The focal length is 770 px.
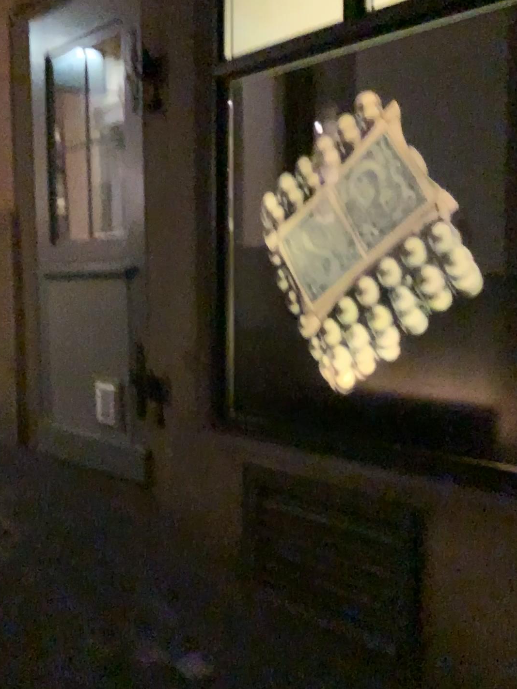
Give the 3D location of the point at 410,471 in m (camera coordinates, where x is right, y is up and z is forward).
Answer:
(0.40, -0.34, 2.07)

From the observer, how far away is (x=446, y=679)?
1914mm

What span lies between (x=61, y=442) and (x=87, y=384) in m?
0.37

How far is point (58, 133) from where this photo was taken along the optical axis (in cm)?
338

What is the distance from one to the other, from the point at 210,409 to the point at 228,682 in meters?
0.88

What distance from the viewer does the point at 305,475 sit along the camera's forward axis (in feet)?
7.39

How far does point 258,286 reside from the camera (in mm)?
2649

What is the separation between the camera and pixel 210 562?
2.59 metres

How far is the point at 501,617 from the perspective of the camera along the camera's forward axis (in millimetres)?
1790

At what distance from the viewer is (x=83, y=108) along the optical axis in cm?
324

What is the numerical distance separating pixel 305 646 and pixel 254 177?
1.44 m

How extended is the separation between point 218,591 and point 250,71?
1665 mm

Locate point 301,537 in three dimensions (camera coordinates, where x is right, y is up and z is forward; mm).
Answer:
(126, -563, 2267)

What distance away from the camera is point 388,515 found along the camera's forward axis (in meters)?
2.05

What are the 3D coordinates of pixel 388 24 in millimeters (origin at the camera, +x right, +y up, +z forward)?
(338, 830, 2020)

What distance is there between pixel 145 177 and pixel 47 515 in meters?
1.36

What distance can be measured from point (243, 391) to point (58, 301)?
1202 millimetres

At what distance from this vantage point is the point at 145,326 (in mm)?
2926
